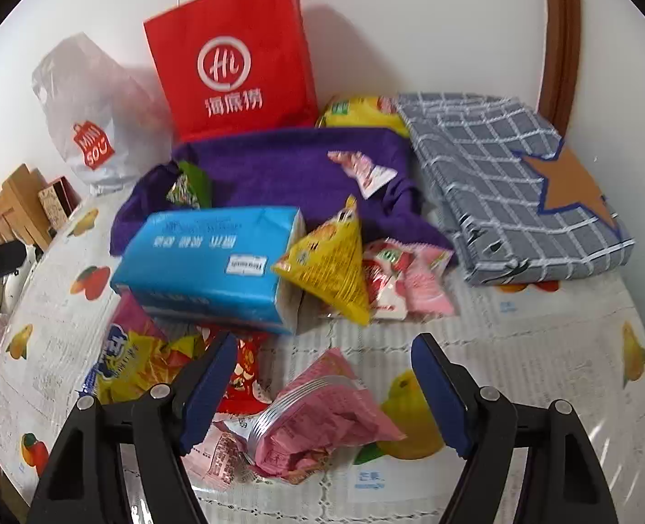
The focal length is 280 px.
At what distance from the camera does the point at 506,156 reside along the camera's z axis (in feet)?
0.98

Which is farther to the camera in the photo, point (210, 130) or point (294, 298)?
point (210, 130)

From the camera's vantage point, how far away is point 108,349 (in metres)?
0.14

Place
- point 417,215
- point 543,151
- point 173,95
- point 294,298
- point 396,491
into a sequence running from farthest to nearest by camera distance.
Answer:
point 173,95 > point 543,151 > point 417,215 > point 294,298 > point 396,491

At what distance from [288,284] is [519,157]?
0.35m

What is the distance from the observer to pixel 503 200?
0.24 metres

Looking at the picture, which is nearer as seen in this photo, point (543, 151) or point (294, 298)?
point (294, 298)

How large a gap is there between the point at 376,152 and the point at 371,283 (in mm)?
204

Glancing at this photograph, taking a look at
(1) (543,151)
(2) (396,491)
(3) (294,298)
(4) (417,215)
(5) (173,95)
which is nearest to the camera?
(2) (396,491)

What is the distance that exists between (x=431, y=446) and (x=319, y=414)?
0.267 feet

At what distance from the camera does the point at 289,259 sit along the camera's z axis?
16.9 cm

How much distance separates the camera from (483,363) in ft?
0.56

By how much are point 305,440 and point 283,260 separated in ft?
0.34

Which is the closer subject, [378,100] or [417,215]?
[417,215]

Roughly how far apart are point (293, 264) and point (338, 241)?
0.03m

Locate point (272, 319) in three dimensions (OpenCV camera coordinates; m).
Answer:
(-0.033, 0.038, 0.179)

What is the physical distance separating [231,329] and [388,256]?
0.13 meters

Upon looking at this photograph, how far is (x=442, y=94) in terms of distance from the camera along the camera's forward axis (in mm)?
367

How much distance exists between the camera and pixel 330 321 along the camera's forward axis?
211mm

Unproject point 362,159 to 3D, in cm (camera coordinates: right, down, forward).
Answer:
(4.8, -12.2, 31.6)

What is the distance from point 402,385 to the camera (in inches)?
6.71

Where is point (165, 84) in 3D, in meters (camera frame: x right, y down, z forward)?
(-0.246, -0.277, 0.321)

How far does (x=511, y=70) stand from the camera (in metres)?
0.35
